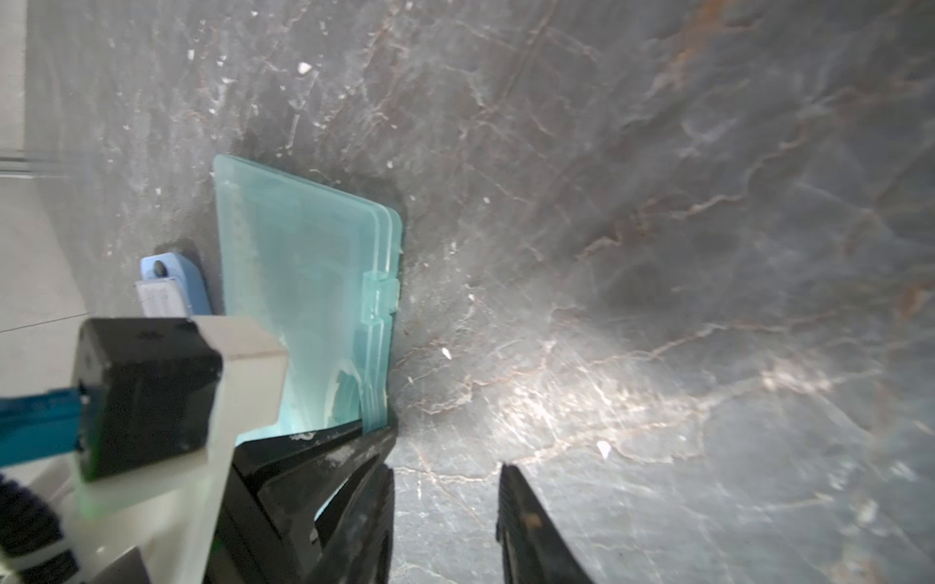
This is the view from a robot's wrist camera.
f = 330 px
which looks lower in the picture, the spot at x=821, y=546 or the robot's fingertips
the spot at x=821, y=546
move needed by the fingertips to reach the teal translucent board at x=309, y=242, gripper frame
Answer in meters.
left by 0.089, up by 0.023 and forward by 0.132
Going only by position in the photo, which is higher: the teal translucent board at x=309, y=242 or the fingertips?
the teal translucent board at x=309, y=242
